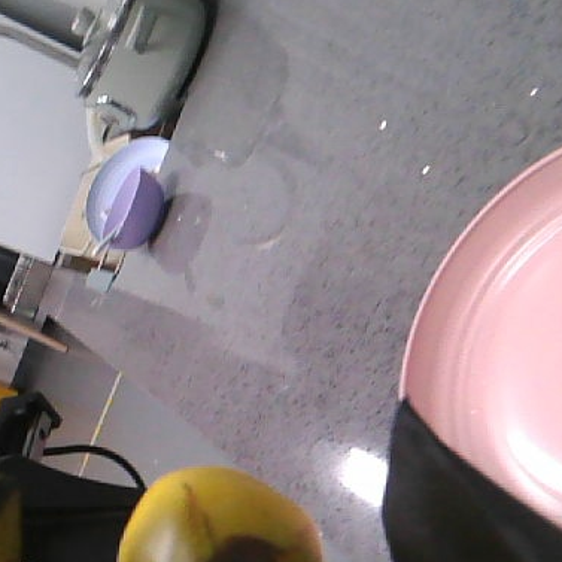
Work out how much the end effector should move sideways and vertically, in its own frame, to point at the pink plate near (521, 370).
The sideways and vertical offset from the gripper's axis to the pink plate near (521, 370) is 6.1 in right and 3.4 in down.
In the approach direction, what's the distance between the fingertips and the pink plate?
8.4 in.
